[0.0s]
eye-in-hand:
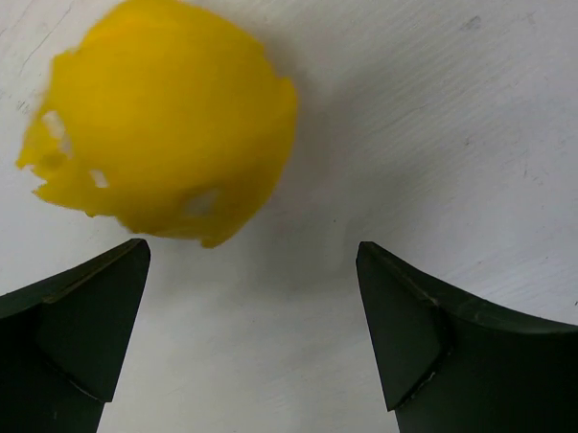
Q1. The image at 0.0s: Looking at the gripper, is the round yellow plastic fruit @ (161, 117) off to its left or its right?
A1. Left, judging by the image.

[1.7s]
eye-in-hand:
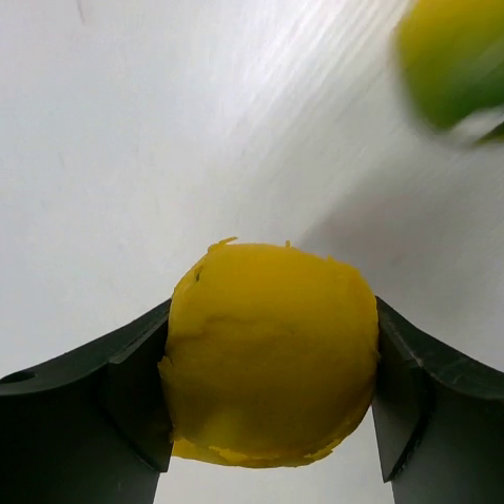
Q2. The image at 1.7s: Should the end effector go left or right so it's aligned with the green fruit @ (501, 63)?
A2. Right, judging by the image.

